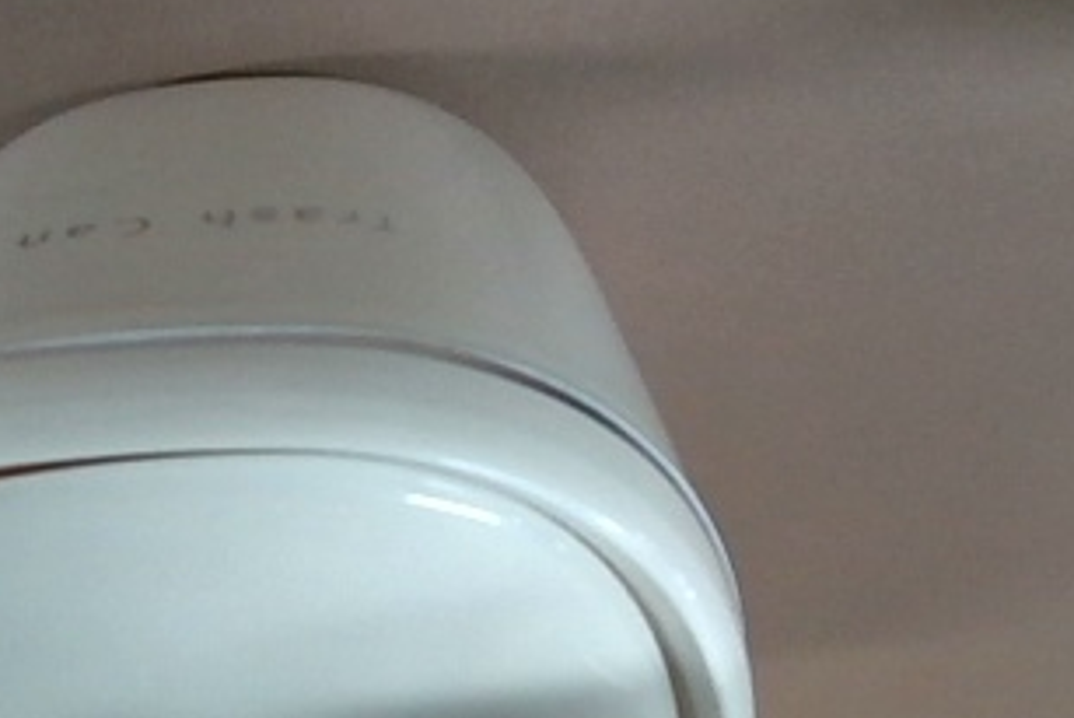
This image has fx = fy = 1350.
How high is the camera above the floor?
roughly 248 mm

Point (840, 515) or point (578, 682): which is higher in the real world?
point (578, 682)

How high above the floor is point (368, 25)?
roughly 0 mm

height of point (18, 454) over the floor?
roughly 132 mm

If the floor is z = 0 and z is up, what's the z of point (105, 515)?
roughly 133 mm

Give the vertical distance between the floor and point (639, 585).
roughly 136 mm

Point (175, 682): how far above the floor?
roughly 134 mm

